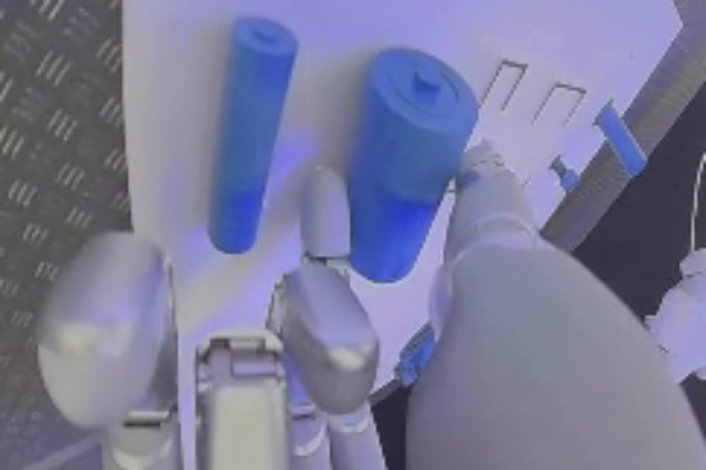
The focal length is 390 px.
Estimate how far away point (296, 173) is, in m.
0.118
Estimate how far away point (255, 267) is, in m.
0.134
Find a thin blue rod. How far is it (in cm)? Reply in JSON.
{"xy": [249, 129], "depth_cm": 7.7}
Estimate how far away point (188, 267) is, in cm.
11.1
